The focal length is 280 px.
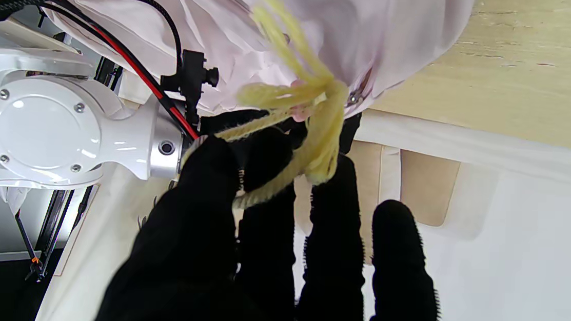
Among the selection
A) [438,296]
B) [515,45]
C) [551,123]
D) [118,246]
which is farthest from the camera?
[118,246]

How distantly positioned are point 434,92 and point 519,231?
0.749 ft

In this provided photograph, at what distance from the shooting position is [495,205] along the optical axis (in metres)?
0.429

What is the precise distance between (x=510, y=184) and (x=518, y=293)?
14.9 cm

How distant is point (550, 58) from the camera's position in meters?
0.262

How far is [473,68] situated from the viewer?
0.317m

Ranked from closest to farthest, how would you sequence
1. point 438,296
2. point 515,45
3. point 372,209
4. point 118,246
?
point 515,45 < point 438,296 < point 372,209 < point 118,246

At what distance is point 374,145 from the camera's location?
1.764 ft

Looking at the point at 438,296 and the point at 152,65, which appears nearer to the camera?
the point at 152,65

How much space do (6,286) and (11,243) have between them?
1.370ft

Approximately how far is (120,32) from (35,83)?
165 millimetres

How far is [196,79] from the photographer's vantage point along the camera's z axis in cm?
23.9

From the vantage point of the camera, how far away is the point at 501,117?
0.397 metres

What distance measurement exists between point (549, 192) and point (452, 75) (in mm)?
229

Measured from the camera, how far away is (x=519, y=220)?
41.2cm

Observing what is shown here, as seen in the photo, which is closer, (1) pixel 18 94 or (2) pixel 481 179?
(1) pixel 18 94

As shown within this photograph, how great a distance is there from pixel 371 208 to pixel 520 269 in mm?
210

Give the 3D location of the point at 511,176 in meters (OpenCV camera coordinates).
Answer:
(0.330, 0.024, 0.431)

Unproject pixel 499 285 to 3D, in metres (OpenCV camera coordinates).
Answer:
(0.295, 0.174, 0.400)

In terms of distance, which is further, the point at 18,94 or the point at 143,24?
the point at 143,24

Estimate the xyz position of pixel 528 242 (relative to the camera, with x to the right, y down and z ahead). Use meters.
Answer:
(0.332, 0.113, 0.401)

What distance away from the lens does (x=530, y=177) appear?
42.2cm

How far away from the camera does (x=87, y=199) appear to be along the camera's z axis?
0.930 m
